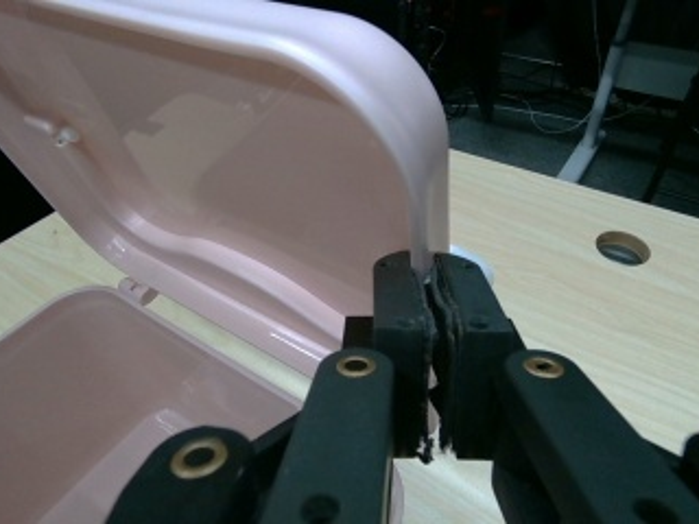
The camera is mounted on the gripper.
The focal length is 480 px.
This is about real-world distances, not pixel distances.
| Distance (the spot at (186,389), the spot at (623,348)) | 13 inches |
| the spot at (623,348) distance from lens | 14 inches |
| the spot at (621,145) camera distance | 66 inches |
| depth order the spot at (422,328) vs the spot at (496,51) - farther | the spot at (496,51) |
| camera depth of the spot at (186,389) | 12 inches |
